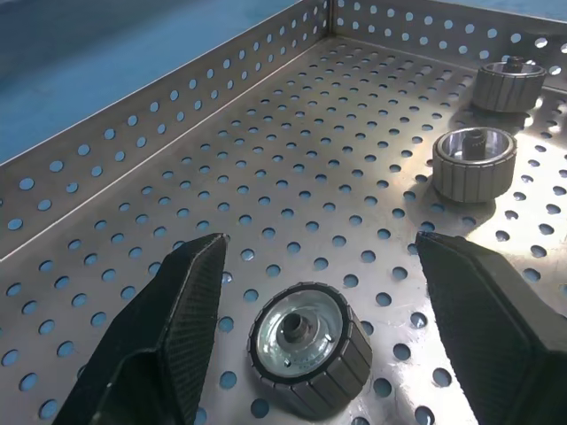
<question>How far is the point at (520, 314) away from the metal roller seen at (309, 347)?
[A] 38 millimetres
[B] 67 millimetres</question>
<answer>B</answer>
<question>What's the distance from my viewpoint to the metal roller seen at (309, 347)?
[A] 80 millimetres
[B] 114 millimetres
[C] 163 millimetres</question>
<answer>B</answer>
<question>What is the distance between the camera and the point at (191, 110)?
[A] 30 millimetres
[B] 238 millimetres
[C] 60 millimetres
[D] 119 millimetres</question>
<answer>B</answer>
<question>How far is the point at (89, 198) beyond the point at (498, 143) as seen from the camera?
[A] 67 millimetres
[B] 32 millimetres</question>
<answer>B</answer>
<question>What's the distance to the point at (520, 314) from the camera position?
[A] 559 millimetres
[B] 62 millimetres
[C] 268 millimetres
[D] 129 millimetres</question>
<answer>B</answer>
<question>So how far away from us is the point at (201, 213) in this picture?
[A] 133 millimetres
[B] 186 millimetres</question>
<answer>B</answer>
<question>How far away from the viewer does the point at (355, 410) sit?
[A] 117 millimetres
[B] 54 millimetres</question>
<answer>A</answer>
